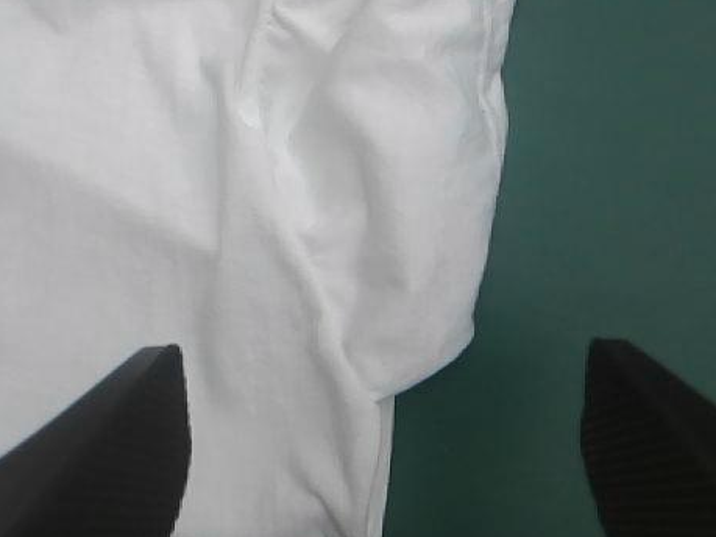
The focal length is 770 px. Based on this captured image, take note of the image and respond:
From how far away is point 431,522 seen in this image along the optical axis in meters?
0.288

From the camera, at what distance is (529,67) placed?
292mm

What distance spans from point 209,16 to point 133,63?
0.035m

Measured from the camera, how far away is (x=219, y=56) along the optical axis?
0.295m

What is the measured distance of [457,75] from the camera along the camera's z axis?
28.2 cm

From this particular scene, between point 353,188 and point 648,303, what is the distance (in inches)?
4.56

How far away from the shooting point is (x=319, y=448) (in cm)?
27.8

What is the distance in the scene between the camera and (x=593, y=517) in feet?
0.929

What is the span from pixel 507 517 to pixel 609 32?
0.184 metres

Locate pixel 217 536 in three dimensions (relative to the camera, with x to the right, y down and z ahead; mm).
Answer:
(-50, 95, 290)

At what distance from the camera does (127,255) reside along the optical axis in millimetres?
298

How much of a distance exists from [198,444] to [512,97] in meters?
0.175

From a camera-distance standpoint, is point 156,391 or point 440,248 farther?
point 440,248

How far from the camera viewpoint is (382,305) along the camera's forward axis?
0.268m

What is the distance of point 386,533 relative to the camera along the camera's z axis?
29.0 centimetres

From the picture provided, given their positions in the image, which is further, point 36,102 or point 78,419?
point 36,102

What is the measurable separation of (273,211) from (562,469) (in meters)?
0.139

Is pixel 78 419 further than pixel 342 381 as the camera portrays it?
No

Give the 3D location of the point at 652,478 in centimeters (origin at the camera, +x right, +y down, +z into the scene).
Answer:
(3.6, 2.6, 9.8)

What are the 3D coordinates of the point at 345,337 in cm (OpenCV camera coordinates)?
(-0.4, 2.4, 27.3)

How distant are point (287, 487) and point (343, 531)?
0.025 m
